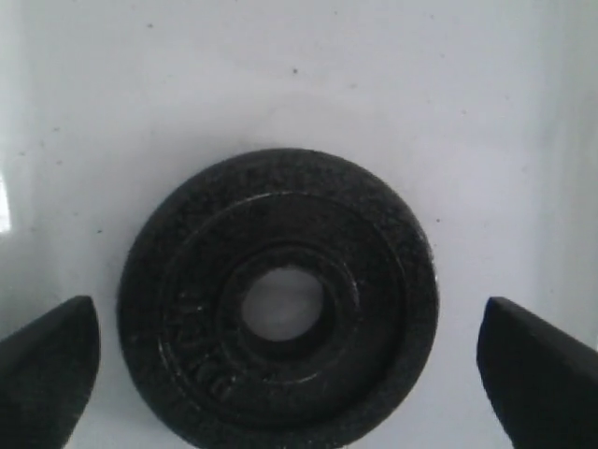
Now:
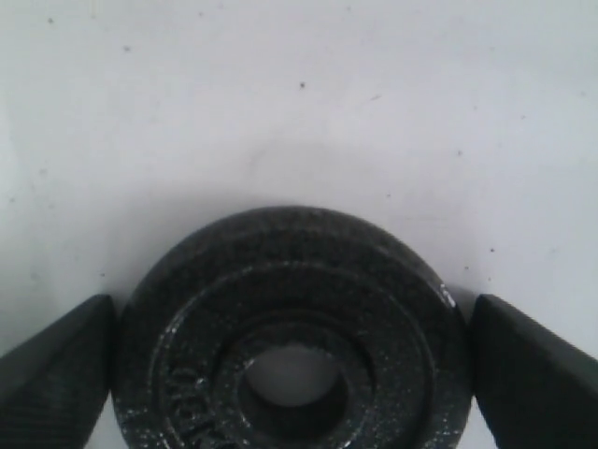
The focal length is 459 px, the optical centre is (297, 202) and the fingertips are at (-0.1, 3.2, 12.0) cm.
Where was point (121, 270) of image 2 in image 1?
[119, 223]
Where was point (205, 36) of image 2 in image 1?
[217, 23]
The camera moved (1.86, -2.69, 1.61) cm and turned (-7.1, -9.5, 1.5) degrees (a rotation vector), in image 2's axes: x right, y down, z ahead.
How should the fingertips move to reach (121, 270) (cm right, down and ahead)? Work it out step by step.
In image 1: (119, 223)
Lens distortion: small
Without the rotation = (119, 223) rotated by (7.1, 9.5, -1.5) degrees = (202, 170)
Shift in y = 170 − 270 = -100 px
Pixels from centre = 170 − 202 = -32 px
Depth = (focal length × move down − pixels from centre × move ahead) / shift = (459 × (-2.69) − (-32) × 1.61) / (-100) = (-1234.71 − (-51.52)) / (-100) = -1183.19 / (-100) = 11.8 cm
Right of the camera = (x − centre x) × depth / focal length = (121 − 297) × 11.8 / 459 = -4.5 cm
Down from the camera = (y − centre y) × depth / focal length = (270 − 202) × 11.8 / 459 = 1.7 cm
From the fingertips = (right, down, depth) − fingertips = (-4.5, 1.7, 11.8) − (-0.1, 3.2, 12.0) = (-4.4, -1.5, -0.2) cm
Between the fingers? maybe
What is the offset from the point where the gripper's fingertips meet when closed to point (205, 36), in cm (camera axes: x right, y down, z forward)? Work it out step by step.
In image 1: (217, 23)
Lens distortion: small
Without the rotation = (217, 23) rotated by (7.1, 9.5, -1.5) degrees = (286, -41)
Shift in x = 286 − 205 = 81 px
Pixels from centre = 286 − 297 = -11 px
Depth = (focal length × move right − pixels from centre × move ahead) / shift = (459 × 1.86 − (-11) × 1.61) / 81 = (853.74 − (-17.71)) / 81 = 871.45 / 81 = 10.8 cm
Right of the camera = (x − centre x) × depth / focal length = (205 − 297) × 10.8 / 459 = -2.2 cm
Down from the camera = (y − centre y) × depth / focal length = (36 − 202) × 10.8 / 459 = -3.9 cm
From the fingertips = (right, down, depth) − fingertips = (-2.2, -3.9, 10.8) − (-0.1, 3.2, 12.0) = (-2.1, -7.1, -1.2) cm
Between the fingers? no
